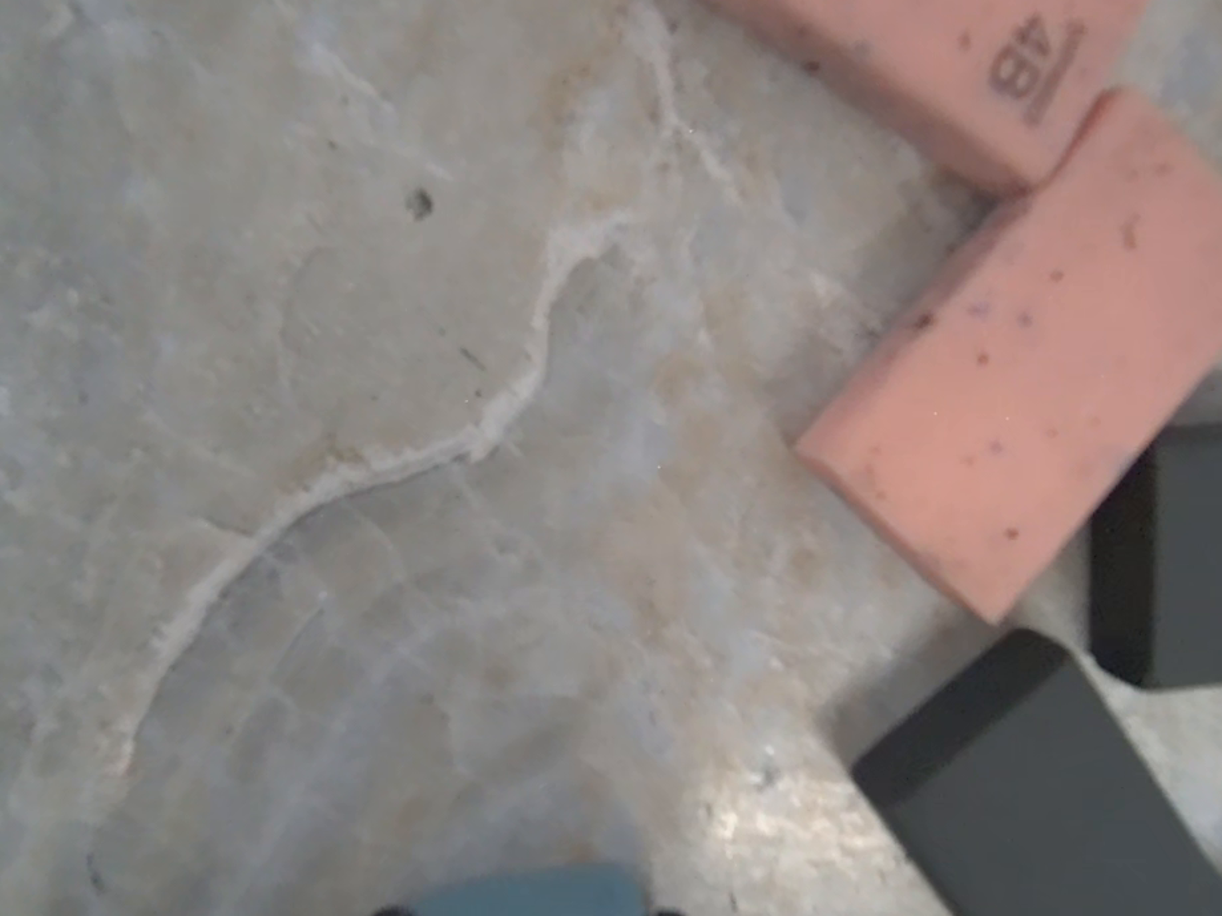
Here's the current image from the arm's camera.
Would the pink eraser at pixel (997, 412) go between two walls 6 centimetres apart? True or false?
true
Can u tell how long the pink eraser at pixel (997, 412) is
No need to be exact.
about 4 centimetres
